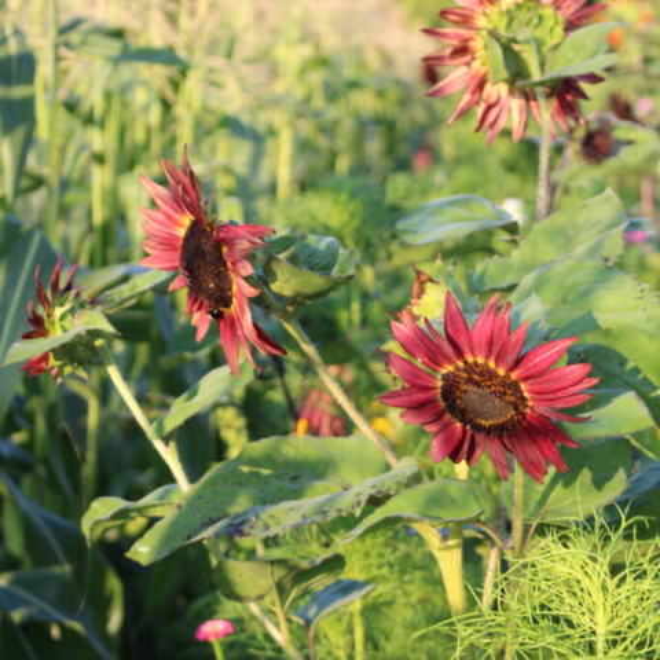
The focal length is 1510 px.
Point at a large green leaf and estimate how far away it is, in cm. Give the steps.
Pixel: (277, 491)
Edges: (131, 549), (414, 461)
Size in the image = √((414 - 131)² + (549 - 461)²) = 296 px
Actual size ≈ 16.9 cm
Depth = focal length · actual size / size in the image = 1510 · 16.9 / 296 = 86.2 cm
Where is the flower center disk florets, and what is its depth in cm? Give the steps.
Pixel: (206, 268)
Edges: (191, 223), (222, 316)
Size in the image = √((222 - 191)² + (316 - 223)²) = 98 px
Actual size ≈ 5.5 cm
Depth = focal length · actual size / size in the image = 1510 · 5.5 / 98 = 84.7 cm
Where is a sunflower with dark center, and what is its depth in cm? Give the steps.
Pixel: (205, 261)
Edges: (164, 160), (257, 369)
Size in the image = √((257 - 164)² + (369 - 160)²) = 229 px
Actual size ≈ 13.0 cm
Depth = focal length · actual size / size in the image = 1510 · 13.0 / 229 = 85.7 cm
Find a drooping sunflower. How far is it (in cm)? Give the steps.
Pixel: (487, 389)
Edges: (393, 332), (586, 420)
Size in the image = √((586 - 393)² + (420 - 332)²) = 212 px
Actual size ≈ 11.1 cm
Depth = focal length · actual size / size in the image = 1510 · 11.1 / 212 = 79.1 cm
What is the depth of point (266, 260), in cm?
83.0
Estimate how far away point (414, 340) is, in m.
0.799
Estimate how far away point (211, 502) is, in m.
0.848
